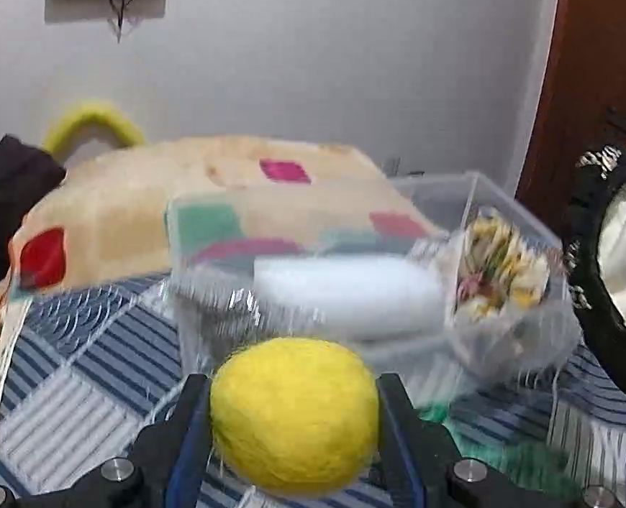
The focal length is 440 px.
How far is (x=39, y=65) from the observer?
1.17 m

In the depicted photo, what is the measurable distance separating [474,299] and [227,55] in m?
1.44

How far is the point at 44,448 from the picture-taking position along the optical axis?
197mm

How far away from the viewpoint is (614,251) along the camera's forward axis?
14.6 centimetres

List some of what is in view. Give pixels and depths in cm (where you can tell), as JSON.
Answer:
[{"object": "table", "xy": [63, 407], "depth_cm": 22.1}, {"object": "clear bin", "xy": [475, 270]}, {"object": "yellow ball", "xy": [295, 414], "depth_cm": 9.8}]

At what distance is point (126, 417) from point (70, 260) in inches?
14.76

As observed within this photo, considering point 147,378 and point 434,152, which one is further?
point 434,152

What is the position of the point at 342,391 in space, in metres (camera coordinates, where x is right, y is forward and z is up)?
(0.007, 0.104, -0.033)

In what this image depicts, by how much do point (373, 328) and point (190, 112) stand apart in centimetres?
144.6

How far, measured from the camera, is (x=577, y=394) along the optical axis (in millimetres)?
262

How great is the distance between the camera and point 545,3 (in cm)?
183.3

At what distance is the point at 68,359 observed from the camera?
25.1 centimetres

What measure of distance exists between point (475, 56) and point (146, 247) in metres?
1.89

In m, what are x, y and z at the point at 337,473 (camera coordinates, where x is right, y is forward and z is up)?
(0.006, 0.097, -0.053)

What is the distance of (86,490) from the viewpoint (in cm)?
6.3

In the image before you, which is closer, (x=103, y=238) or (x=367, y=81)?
(x=103, y=238)

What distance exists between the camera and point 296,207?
32.4cm

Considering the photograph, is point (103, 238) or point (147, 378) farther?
point (103, 238)
